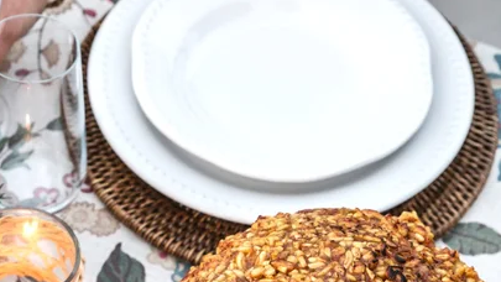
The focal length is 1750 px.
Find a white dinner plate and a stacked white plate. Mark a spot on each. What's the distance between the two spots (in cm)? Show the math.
White dinner plate: at (251, 196), depth: about 121.2 cm
Stacked white plate: at (282, 85), depth: about 126.4 cm
Offset across the image: about 8.9 cm
Depth offset = 126.4 - 121.2 = 5.2 cm
Distance = sqrt(offset across the image^2 + depth offset^2) = sqrt(8.9^2 + 5.2^2) = 10.3 cm
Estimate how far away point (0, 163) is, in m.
1.206
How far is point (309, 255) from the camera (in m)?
1.052
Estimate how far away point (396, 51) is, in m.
1.267
